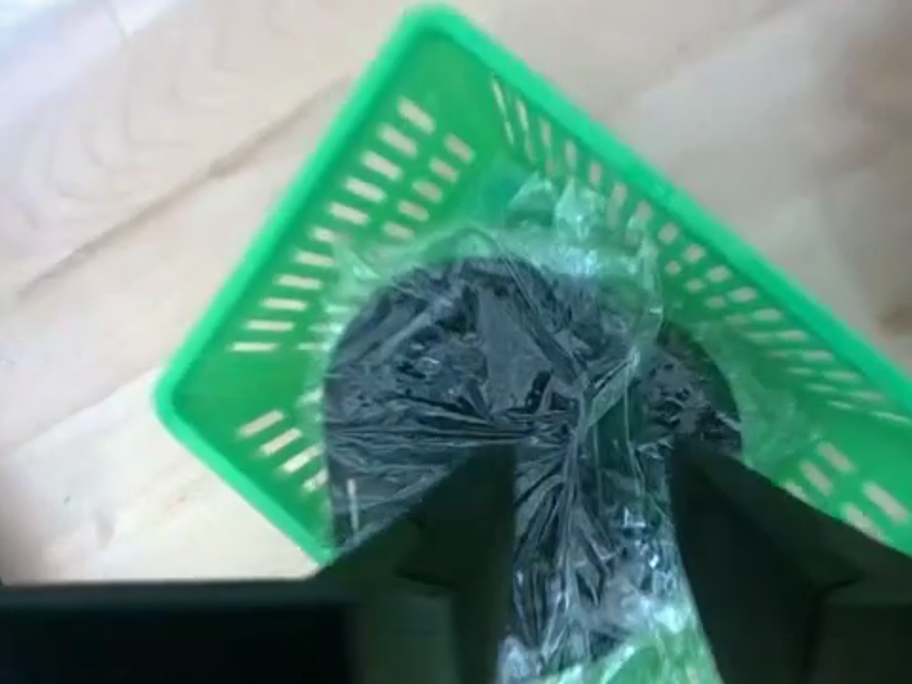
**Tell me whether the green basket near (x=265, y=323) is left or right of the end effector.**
left

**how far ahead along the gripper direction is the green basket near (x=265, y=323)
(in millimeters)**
48

